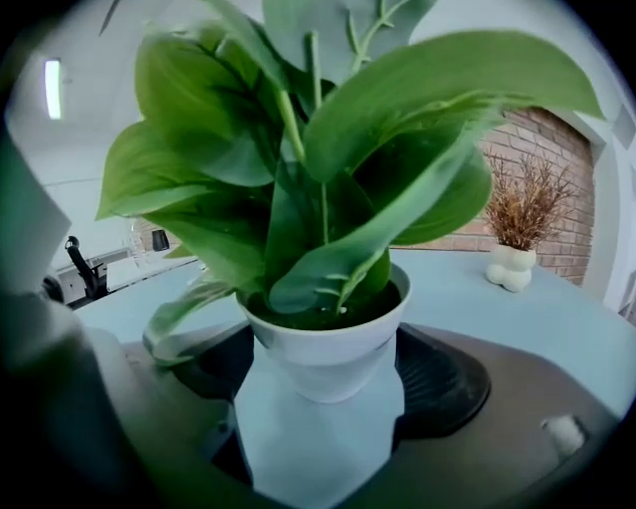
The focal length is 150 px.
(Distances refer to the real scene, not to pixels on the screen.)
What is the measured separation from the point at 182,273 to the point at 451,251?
83.1 cm

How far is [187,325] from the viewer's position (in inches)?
6.68

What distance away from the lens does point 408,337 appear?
0.063 meters

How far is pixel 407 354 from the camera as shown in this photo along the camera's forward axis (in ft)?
0.202

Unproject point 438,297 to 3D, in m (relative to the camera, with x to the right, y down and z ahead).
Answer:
(0.186, 0.068, 0.193)

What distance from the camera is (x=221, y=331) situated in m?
0.064

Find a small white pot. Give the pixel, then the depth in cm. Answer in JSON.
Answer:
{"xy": [325, 358], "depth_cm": 5.5}

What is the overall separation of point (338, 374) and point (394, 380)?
78mm

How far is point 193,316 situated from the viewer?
0.628 feet

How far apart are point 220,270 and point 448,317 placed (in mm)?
239

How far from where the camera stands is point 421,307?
0.181m

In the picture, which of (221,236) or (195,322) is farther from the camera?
(195,322)

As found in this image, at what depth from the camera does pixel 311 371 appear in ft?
0.203

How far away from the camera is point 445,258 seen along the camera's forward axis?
0.339m

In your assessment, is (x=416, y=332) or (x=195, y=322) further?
(x=195, y=322)

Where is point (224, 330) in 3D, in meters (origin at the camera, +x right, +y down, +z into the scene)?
(-0.047, 0.039, 0.065)

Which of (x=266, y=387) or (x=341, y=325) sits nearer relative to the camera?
(x=341, y=325)
